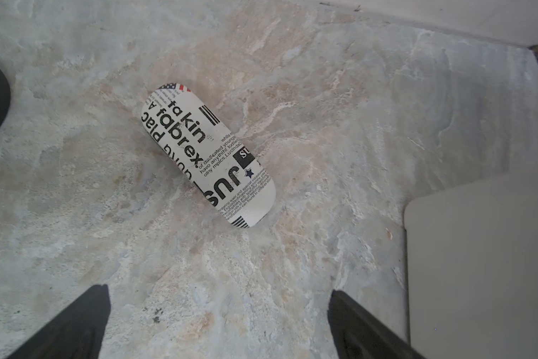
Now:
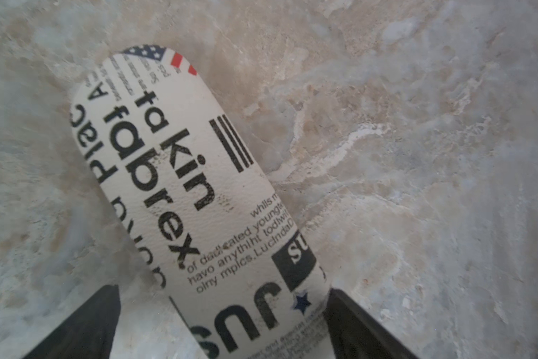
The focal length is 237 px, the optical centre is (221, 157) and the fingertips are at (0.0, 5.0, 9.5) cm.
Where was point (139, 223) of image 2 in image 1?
[176, 153]
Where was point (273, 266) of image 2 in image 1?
[234, 159]
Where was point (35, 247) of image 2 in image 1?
[129, 181]
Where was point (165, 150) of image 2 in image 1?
[183, 121]
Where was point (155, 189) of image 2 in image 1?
[181, 138]
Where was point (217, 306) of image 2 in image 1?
[214, 180]
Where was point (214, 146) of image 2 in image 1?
[202, 116]
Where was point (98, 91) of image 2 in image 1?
[152, 105]
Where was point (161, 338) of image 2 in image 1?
[194, 215]
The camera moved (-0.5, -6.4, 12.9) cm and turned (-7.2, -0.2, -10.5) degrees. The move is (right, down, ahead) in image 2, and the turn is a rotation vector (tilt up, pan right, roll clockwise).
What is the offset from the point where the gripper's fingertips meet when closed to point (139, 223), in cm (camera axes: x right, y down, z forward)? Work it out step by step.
In image 1: (176, 153)
Lens distortion: small
Without the rotation = (176, 153) rotated by (7.2, 0.2, 10.5) degrees = (181, 115)
Shift in y = 115 - 223 = -108 px
Pixels from centre = 115 - 157 = -42 px
Depth = (focal length × move down - pixels from centre × move ahead) / shift = (237 × (-6.4) - (-42) × 12.9) / (-108) = (-1516.8 - (-541.8)) / (-108) = -975 / (-108) = 9.0 cm
Right of the camera ≈ -3.1 cm
Down from the camera ≈ 2.3 cm
From the fingertips = (right, down, depth) - fingertips = (-3.1, 2.3, 9.0) - (0.0, 5.0, 9.5) = (-3.1, -2.7, -0.5) cm
Between the fingers? no
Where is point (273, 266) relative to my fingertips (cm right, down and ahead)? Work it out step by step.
In image 1: (234, 159)
Lens distortion: small
Without the rotation = (234, 159) rotated by (7.2, 0.2, 10.5) degrees = (237, 132)
Shift in y = 132 - 266 = -134 px
Pixels from centre = 132 - 157 = -25 px
Depth = (focal length × move down - pixels from centre × move ahead) / shift = (237 × (-6.4) - (-25) × 12.9) / (-134) = (-1516.8 - (-322.5)) / (-134) = -1194.3 / (-134) = 8.9 cm
Right of the camera ≈ 2.0 cm
Down from the camera ≈ 3.8 cm
From the fingertips = (right, down, depth) - fingertips = (2.0, 3.8, 8.9) - (0.0, 5.0, 9.5) = (2.0, -1.2, -0.6) cm
Between the fingers? maybe
